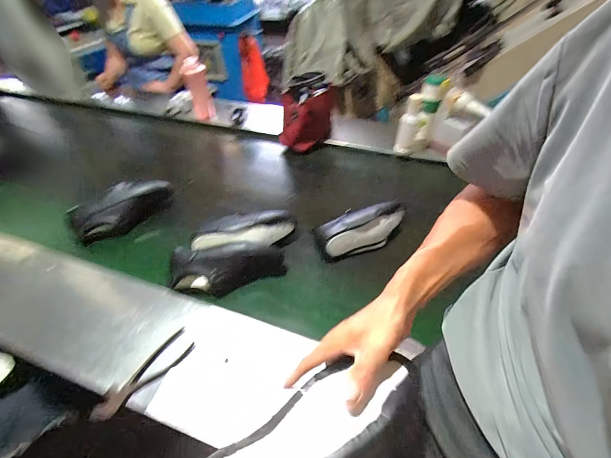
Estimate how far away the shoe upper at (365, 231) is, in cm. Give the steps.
Opposite edges: (314, 238), (405, 213)
True span across the view ≈ 25.8 cm
Apparent span = √((405 - 314)² + (238 - 213)²) = 94 px
Focal length ≈ 290 px
Depth = focal length · true span / apparent span = 290 · 25.8 / 94 = 79.6 cm
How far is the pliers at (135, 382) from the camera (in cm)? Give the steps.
Opposite edges: (88, 415), (184, 332)
True span across the view ≈ 24.7 cm
Apparent span = √((184 - 88)² + (415 - 332)²) = 127 px
Depth = focal length · true span / apparent span = 290 · 24.7 / 127 = 56.4 cm
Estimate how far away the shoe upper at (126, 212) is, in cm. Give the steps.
Opposite edges: (74, 234), (170, 183)
True span across the view ≈ 33.5 cm
Apparent span = √((170 - 74)² + (234 - 183)²) = 109 px
Depth = focal length · true span / apparent span = 290 · 33.5 / 109 = 89.1 cm
